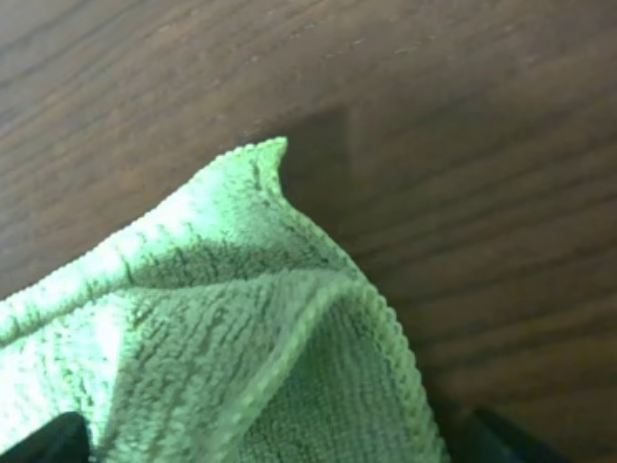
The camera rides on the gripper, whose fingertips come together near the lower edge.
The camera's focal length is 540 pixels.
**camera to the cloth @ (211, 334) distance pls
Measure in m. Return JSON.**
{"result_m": 0.095}

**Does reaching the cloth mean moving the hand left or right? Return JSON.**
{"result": "left"}

